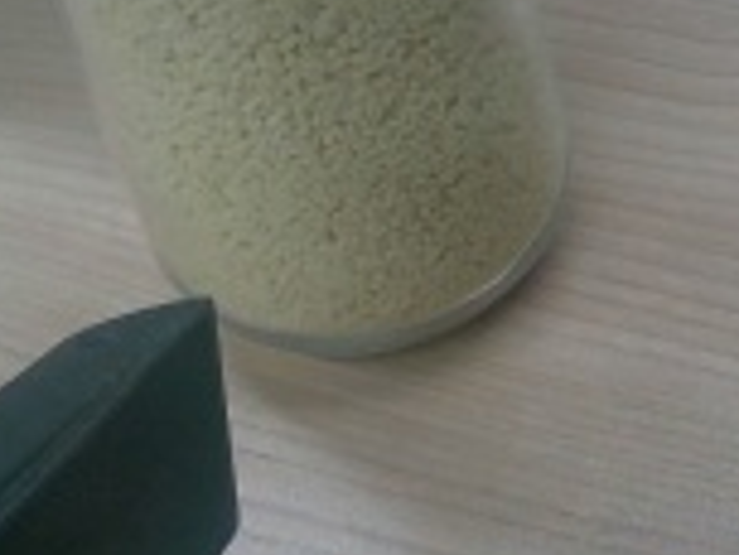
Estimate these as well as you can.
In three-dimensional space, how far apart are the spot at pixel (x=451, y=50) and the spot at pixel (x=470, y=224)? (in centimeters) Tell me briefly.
roughly 1.9 centimeters
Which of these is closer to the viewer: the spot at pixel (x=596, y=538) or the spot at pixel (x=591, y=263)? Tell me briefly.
Going with the spot at pixel (x=596, y=538).
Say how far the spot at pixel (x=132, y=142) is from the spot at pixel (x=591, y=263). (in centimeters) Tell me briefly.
Somewhere around 5.3 centimeters.
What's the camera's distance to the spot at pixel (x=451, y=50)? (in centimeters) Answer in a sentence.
The camera is 10.0 centimeters from the spot at pixel (x=451, y=50).
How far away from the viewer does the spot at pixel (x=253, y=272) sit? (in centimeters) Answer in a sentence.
I'd estimate 11.3 centimeters.
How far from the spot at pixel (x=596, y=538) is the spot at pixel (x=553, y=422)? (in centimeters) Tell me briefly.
Approximately 1.5 centimeters.
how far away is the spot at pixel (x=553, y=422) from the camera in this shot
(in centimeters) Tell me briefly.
Close to 11.3 centimeters.
